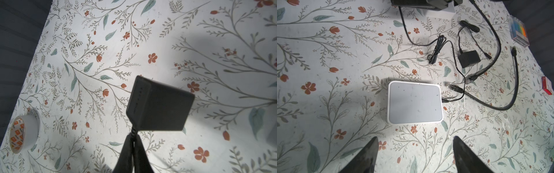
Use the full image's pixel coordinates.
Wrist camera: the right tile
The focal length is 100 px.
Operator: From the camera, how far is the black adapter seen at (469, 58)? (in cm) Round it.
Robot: 26 centimetres.
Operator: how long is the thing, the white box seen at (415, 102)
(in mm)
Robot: 104 millimetres.
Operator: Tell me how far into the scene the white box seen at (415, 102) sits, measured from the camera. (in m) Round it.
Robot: 0.18 metres.
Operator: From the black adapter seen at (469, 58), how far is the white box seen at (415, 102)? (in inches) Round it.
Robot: 7 inches.
